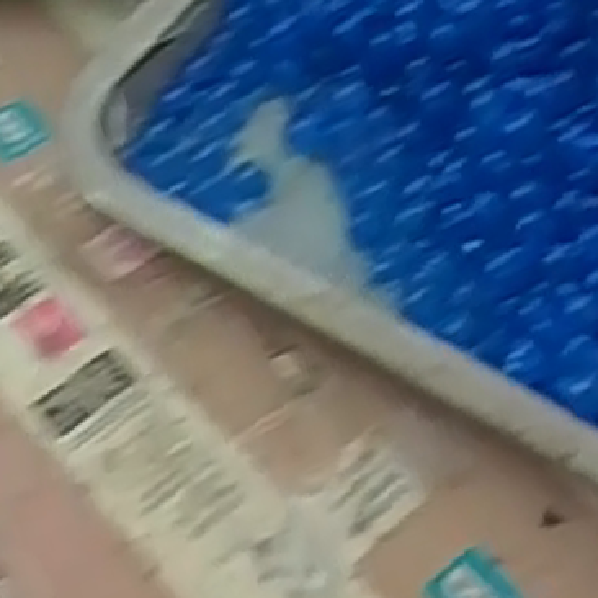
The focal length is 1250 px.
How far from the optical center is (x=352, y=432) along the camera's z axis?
33.9 centimetres

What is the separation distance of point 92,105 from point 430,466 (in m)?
0.139

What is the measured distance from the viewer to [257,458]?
1.093ft

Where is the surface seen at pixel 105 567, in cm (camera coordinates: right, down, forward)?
(-4.8, 6.7, 31.5)

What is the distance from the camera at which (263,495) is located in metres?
0.328

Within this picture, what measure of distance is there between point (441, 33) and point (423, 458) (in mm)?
127

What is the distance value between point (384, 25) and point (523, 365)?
0.378ft

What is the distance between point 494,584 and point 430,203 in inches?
4.22

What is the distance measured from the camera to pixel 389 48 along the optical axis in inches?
14.95

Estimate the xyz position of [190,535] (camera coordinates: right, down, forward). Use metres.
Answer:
(-0.028, 0.060, 0.321)

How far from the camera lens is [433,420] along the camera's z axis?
342 mm

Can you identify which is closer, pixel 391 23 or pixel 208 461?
pixel 208 461

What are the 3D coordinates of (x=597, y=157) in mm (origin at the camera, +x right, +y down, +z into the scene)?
(85, -41, 362)

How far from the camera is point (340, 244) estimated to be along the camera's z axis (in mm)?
361

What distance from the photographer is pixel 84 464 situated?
0.328m

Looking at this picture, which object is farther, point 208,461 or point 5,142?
point 5,142

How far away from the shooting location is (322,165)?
374mm

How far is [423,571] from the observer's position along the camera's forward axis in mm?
322

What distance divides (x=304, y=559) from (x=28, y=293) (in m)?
0.107

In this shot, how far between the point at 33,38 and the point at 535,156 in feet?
0.539

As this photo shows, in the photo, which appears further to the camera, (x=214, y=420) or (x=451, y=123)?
(x=451, y=123)
